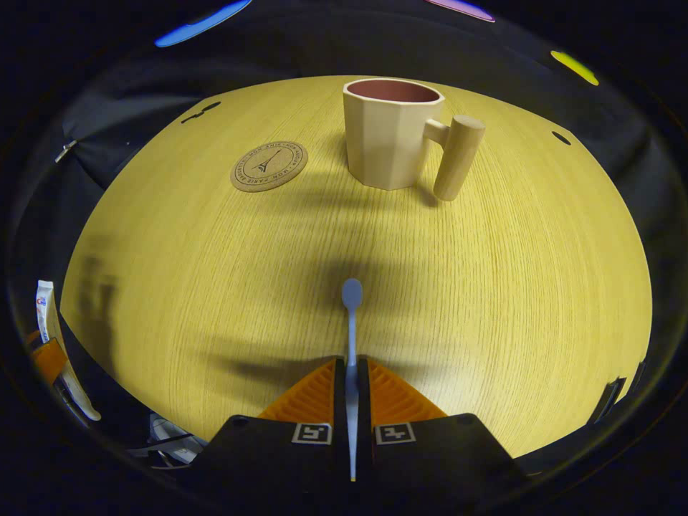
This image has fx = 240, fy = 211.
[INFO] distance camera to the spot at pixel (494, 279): 15.7 centimetres
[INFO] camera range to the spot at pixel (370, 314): 15.5 centimetres
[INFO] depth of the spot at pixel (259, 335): 15.3 centimetres
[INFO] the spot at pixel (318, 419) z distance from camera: 7.2 centimetres
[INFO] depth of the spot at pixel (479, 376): 12.6 centimetres
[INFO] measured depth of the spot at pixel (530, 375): 11.8 centimetres
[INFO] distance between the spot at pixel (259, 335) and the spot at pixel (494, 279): 18.8 centimetres
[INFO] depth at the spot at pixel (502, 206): 18.7 centimetres
